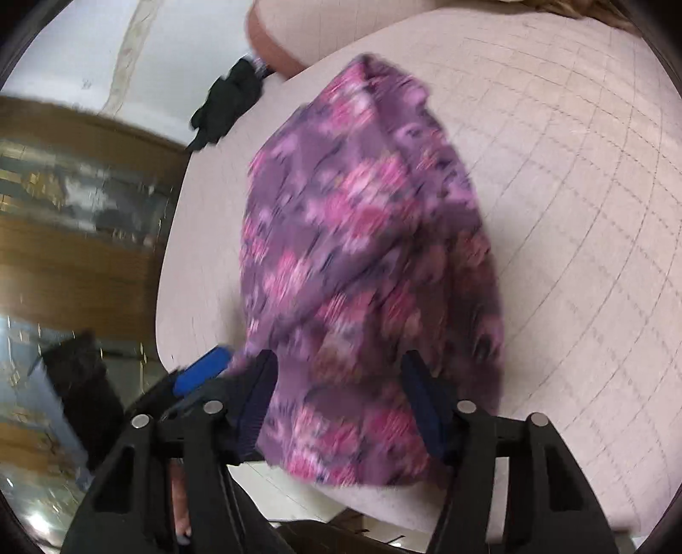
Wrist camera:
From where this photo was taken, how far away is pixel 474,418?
approximately 2.6in
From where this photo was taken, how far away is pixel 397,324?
approximately 5.4in
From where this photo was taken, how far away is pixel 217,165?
approximately 21.9in
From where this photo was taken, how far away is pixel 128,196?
approximately 34.9in
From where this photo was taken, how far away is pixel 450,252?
approximately 6.3in
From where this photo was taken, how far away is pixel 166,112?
approximately 34.9in
